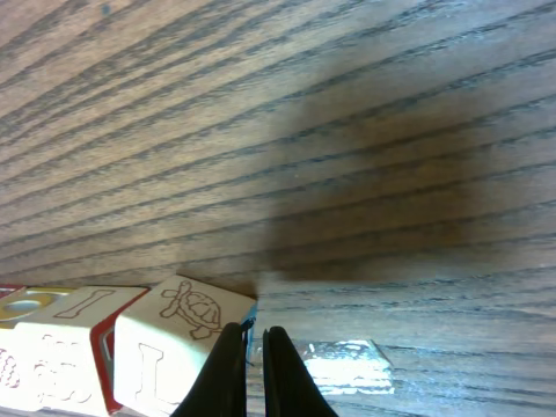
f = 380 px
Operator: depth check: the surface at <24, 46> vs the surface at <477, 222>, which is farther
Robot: The surface at <24, 46>
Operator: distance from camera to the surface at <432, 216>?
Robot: 0.098 metres
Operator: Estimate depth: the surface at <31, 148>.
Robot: 0.134 metres
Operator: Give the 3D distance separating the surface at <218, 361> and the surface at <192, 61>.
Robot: 0.082 metres
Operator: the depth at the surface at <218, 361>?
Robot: 0.073 metres
